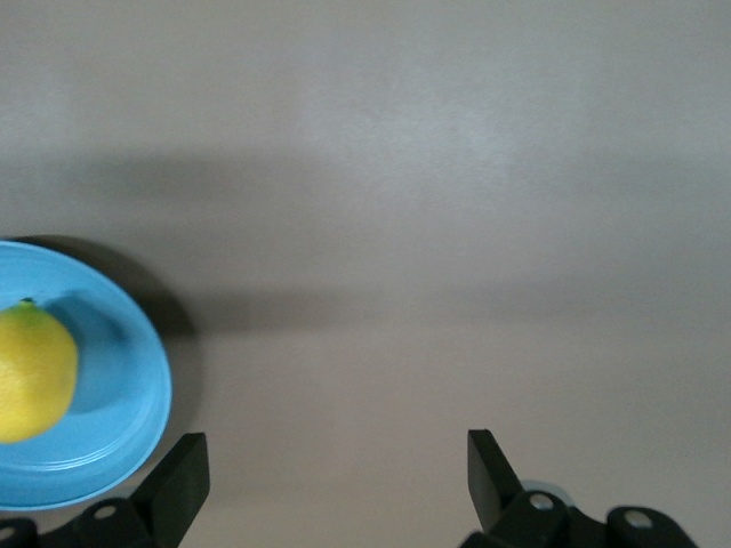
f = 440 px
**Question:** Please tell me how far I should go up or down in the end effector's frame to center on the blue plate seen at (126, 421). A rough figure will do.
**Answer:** Down: 7 cm

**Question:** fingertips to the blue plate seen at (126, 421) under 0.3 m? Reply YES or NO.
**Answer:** YES

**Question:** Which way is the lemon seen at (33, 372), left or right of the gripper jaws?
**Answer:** Left

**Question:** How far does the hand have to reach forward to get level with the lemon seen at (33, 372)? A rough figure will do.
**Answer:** 10 cm

